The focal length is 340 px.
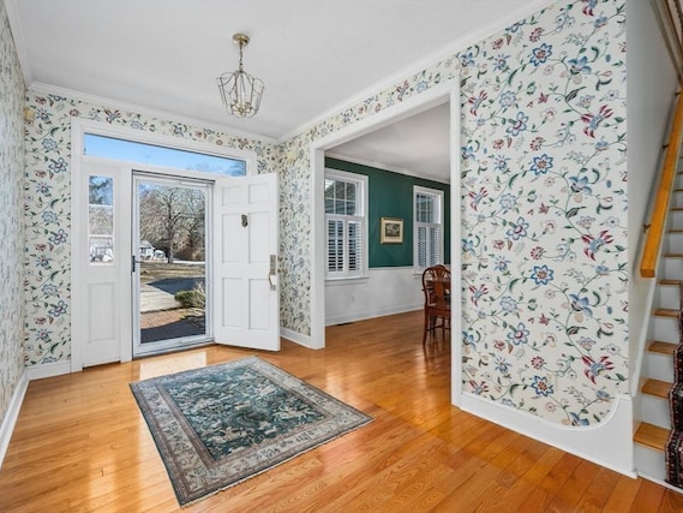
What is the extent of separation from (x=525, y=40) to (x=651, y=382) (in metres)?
2.17

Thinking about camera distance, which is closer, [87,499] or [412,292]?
[87,499]

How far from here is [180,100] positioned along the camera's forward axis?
344cm

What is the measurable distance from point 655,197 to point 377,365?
2.53 metres

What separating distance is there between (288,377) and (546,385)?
6.62 feet

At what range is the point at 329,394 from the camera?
106 inches

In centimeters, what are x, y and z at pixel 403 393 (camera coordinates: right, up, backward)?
(51, -111, -273)

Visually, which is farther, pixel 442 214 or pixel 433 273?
pixel 442 214

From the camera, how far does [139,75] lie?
9.75 ft

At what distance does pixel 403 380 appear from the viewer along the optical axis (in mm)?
3002

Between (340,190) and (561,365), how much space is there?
4.20m

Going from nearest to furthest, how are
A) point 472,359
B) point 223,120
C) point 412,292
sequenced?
1. point 472,359
2. point 223,120
3. point 412,292

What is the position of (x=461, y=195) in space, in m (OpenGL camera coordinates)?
(0.86, 0.44, -2.41)

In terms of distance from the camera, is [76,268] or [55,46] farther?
[76,268]

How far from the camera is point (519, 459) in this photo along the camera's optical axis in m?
1.85

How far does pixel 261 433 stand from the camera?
7.02 ft

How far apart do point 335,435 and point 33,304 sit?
9.74ft

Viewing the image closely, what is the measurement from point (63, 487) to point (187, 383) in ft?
4.09

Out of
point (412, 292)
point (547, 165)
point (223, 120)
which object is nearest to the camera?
point (547, 165)

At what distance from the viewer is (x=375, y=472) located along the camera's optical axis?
1.76 metres

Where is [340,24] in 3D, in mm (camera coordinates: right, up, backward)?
(-5, 1569, -2294)

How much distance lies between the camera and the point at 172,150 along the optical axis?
12.7 feet

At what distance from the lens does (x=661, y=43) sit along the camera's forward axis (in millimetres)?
2481
